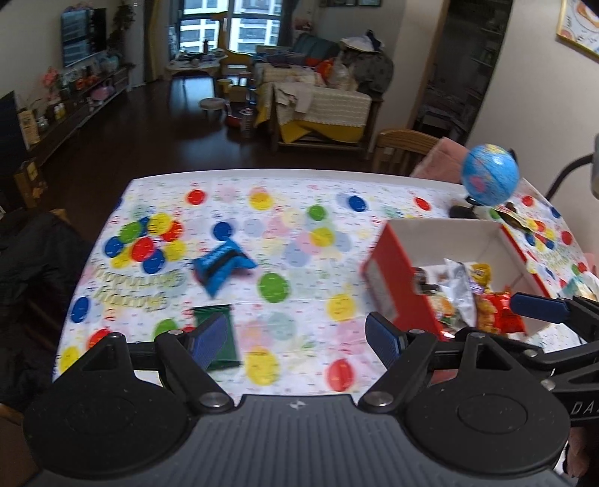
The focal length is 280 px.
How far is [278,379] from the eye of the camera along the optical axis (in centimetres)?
30.5

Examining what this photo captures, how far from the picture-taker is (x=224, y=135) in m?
2.282

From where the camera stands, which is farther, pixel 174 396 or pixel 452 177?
pixel 452 177

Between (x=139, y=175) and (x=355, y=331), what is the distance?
1.951m

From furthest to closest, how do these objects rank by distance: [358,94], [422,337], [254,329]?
[358,94]
[254,329]
[422,337]

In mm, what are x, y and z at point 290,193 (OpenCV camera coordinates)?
(-12, -112, 553)

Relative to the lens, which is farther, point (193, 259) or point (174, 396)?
point (193, 259)

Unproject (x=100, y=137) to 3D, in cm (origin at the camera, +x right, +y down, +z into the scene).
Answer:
(-193.7, -110.7, 210.6)

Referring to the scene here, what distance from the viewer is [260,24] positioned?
343.7 centimetres

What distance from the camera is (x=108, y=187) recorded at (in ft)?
5.322

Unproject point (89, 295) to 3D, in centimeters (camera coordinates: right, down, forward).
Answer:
(-30.7, 6.7, 32.8)

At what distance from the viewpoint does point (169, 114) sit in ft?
8.368

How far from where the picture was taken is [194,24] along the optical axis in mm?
3225

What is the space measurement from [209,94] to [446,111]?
9.970ft

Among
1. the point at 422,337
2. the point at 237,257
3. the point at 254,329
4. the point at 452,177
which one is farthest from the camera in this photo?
the point at 452,177

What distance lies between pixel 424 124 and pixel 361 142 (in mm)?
1579

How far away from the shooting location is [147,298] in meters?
0.348

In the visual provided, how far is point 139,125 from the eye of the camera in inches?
91.52

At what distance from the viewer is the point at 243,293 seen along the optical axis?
1.248ft

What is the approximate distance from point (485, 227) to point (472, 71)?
3936 millimetres

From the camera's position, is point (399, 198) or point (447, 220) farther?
point (399, 198)

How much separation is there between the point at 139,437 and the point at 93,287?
404 mm

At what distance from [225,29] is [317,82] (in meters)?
2.820
